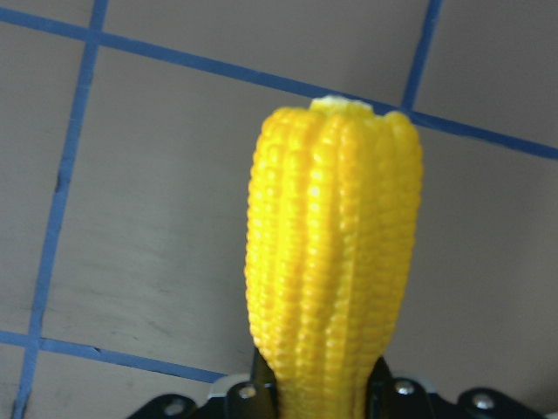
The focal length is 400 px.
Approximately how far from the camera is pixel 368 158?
98mm

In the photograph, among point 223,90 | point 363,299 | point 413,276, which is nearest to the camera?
point 363,299

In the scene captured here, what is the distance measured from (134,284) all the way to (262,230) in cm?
23.5

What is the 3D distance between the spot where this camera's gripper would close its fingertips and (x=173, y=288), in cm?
18.0

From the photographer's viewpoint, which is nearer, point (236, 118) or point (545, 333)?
point (236, 118)

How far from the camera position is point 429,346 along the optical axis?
327mm

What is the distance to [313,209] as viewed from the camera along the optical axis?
0.327ft

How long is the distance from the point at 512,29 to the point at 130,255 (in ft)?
1.093

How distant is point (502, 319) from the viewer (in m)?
0.326

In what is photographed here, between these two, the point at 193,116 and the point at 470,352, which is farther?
the point at 470,352

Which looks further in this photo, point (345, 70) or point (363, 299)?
point (345, 70)

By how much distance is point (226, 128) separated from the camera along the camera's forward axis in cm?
29.9

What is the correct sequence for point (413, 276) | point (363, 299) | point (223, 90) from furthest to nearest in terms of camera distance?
point (413, 276)
point (223, 90)
point (363, 299)

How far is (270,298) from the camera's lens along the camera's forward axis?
0.359ft

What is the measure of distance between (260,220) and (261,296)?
21 millimetres

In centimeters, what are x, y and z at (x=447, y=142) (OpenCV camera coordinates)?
(12.6, -5.0, 30.7)

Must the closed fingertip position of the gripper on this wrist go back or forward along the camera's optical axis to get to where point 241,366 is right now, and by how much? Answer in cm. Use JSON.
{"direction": "forward", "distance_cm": 16.1}

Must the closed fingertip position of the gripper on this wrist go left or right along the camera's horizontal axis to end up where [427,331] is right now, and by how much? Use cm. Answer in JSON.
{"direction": "right", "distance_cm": 10.5}

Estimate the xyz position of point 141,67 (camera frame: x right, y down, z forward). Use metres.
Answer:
(-0.102, -0.102, 0.292)

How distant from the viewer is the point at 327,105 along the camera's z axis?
109mm

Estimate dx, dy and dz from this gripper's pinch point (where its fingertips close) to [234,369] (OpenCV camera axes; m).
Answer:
(-0.050, 0.070, 0.162)

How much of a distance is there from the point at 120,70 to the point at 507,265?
33.2 centimetres

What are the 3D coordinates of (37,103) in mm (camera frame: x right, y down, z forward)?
(-178, -76, 292)

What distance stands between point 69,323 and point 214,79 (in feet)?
0.712

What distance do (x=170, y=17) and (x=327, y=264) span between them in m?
0.257

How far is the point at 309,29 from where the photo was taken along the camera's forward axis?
11.54 inches

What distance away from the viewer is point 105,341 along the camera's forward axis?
315 millimetres
